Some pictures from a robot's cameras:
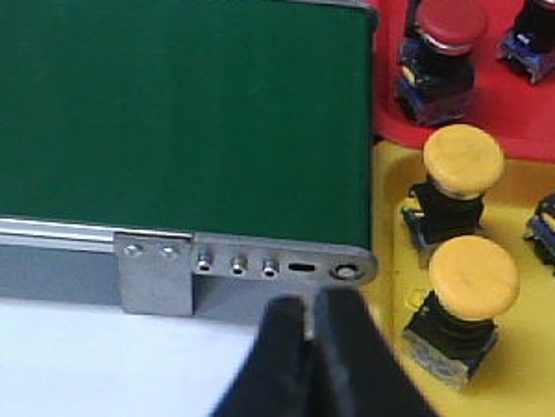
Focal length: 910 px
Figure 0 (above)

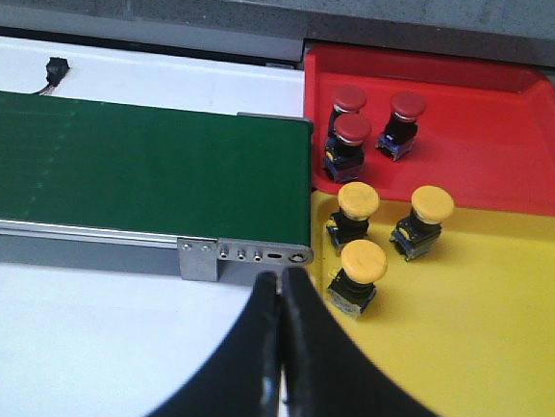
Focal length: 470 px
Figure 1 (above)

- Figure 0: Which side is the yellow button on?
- Right
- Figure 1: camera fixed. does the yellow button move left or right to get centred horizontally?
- Left
